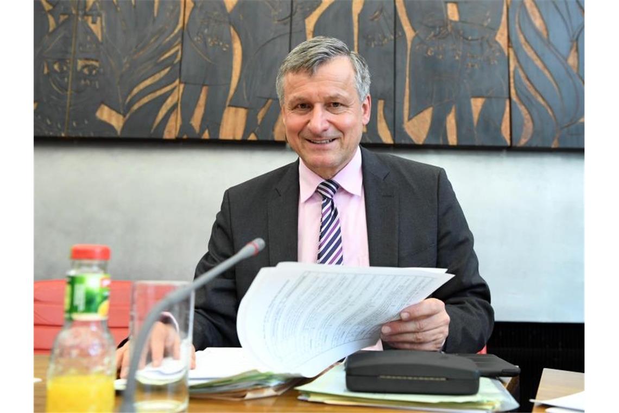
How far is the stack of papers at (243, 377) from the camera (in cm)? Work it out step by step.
Edge pixels: (188, 376), (300, 377)
Physical size ≈ 16.6 cm
Size in pixels = √((300 − 188)² + (377 − 376)²) = 112 px
Focal length ≈ 670 px
Depth = focal length × physical size ÷ size in pixels = 670 × 16.6 ÷ 112 = 99.3 cm
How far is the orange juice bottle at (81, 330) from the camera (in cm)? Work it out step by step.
Edge pixels: (85, 244), (79, 412)
Physical size ≈ 19.9 cm
Size in pixels = √((85 − 79)² + (412 − 244)²) = 168 px
Depth = focal length × physical size ÷ size in pixels = 670 × 19.9 ÷ 168 = 79.4 cm
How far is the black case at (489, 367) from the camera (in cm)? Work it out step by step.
Edge pixels: (458, 355), (520, 372)
Physical size ≈ 11.0 cm
Size in pixels = √((520 − 458)² + (372 − 355)²) = 64 px
Depth = focal length × physical size ÷ size in pixels = 670 × 11.0 ÷ 64 = 115.2 cm
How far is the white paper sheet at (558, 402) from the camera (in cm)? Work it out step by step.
Edge pixels: (530, 400), (584, 391)
Physical size ≈ 8.2 cm
Size in pixels = √((584 − 530)² + (400 − 391)²) = 55 px
Depth = focal length × physical size ÷ size in pixels = 670 × 8.2 ÷ 55 = 99.9 cm
